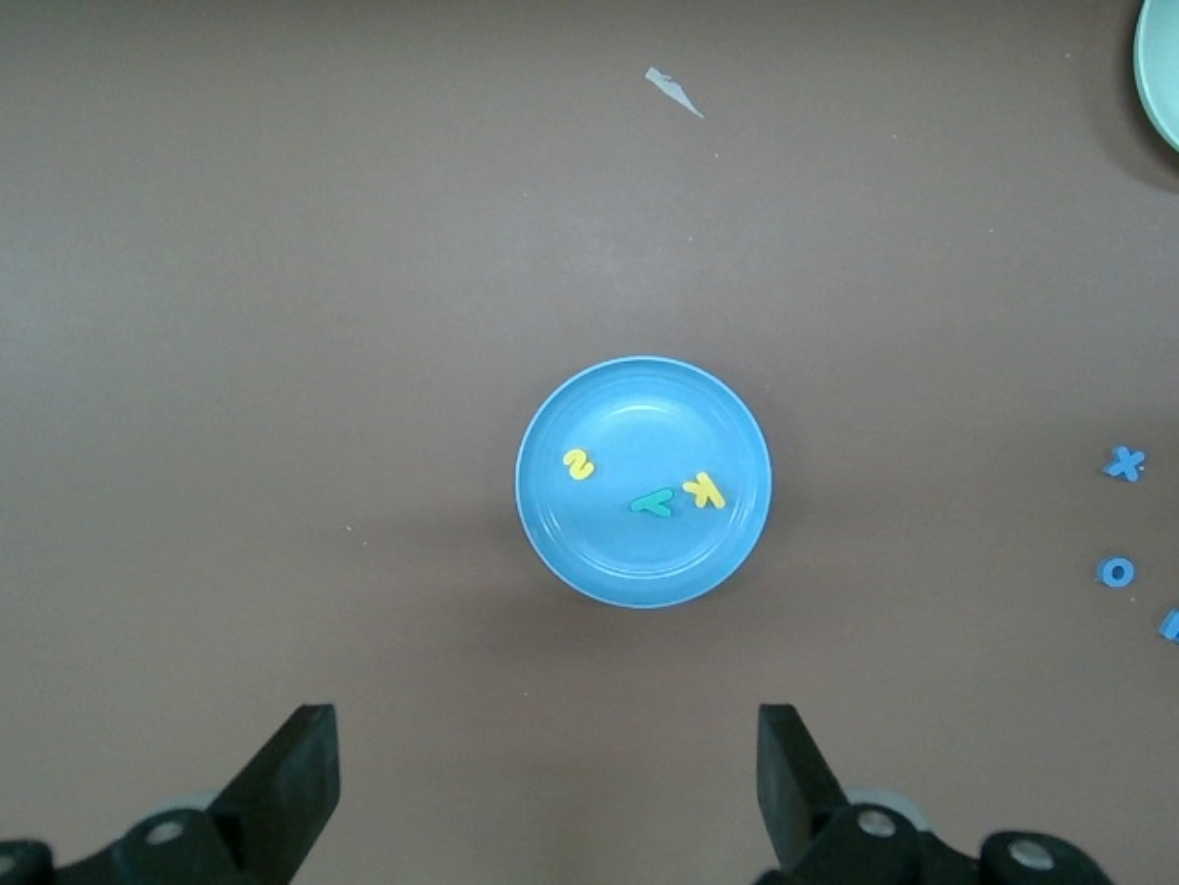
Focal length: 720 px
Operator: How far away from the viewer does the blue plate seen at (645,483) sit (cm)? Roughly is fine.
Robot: 57 cm from the camera.
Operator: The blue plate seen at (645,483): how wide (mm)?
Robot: Around 196 mm across.
